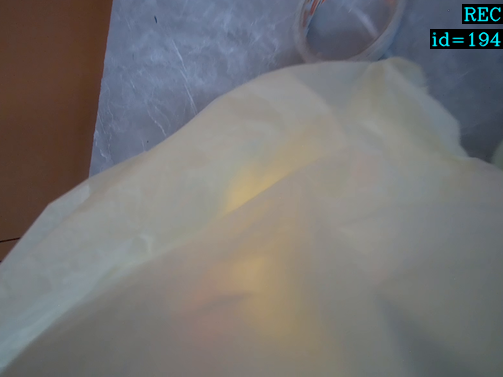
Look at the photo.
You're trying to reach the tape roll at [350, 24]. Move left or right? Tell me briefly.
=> Looks like right.
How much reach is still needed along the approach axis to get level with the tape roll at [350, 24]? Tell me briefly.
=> Something like 19.3 cm.
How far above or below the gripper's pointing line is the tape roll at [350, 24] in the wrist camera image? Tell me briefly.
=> 11.8 cm up relative to the gripper axis.
